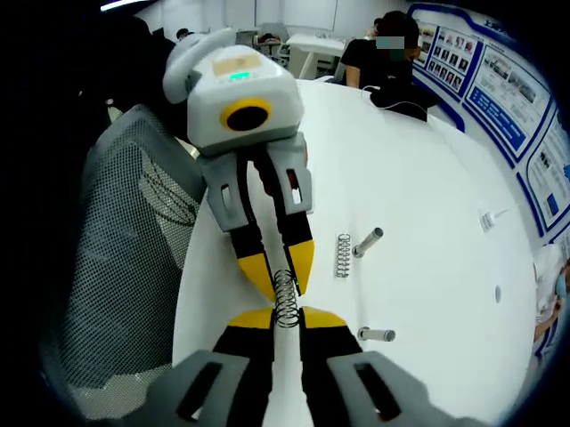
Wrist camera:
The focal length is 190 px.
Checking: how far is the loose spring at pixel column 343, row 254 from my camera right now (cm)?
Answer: around 22.1 cm
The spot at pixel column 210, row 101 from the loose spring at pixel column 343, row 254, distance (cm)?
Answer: around 20.8 cm
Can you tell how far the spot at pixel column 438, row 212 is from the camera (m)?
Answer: around 0.266 m
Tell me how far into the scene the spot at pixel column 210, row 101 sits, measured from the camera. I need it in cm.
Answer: around 7.0 cm
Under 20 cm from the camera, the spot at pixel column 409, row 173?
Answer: no
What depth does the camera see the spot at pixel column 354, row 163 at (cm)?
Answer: around 30.4 cm
